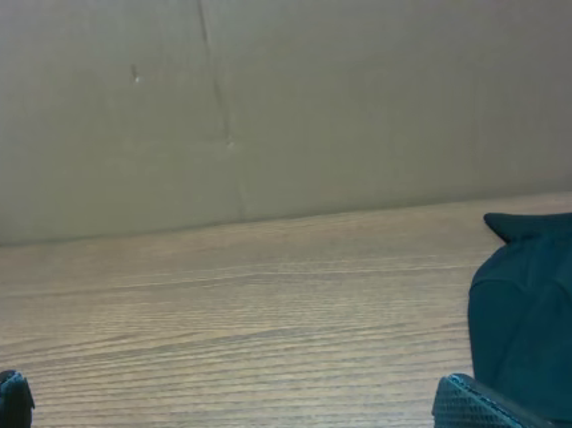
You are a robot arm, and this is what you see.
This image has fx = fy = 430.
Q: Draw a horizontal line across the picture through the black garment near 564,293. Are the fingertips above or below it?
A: In the picture, the fingertips are below the black garment near 564,293.
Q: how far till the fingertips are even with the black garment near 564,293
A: 22.8 centimeters ahead.
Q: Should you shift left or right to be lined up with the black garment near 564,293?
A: Confirmed: right.
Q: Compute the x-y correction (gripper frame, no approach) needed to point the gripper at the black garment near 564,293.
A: You'd move 27.0 centimeters right and 11.5 centimeters down.
